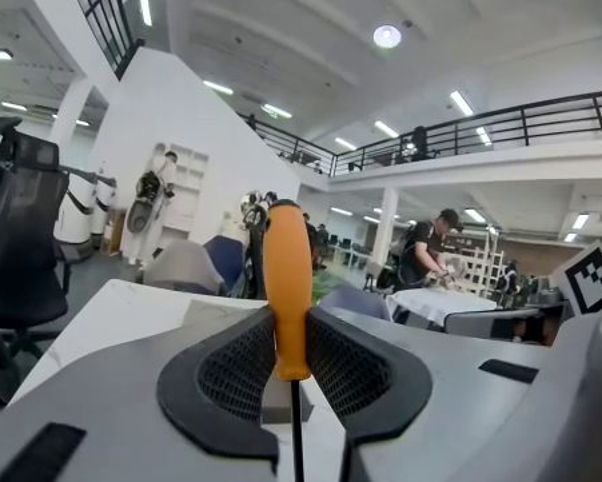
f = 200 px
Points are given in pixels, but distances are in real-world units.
Straight-line distance, the spot at (175, 151) to the spot at (104, 269): 205 centimetres.
Between the spot at (103, 216) and the spot at (212, 313), the distance is 304 centimetres.
Seen from the camera, the spot at (103, 216) lies at a depth of 208 centimetres.
Seen from the camera, the spot at (326, 119) lies at a depth of 669 centimetres.
In this image, the depth of the spot at (212, 313) is roughly 48 centimetres.
The spot at (175, 151) lies at roughly 267 centimetres from the camera.
The z-distance from the camera to the spot at (383, 236) is 403 centimetres.
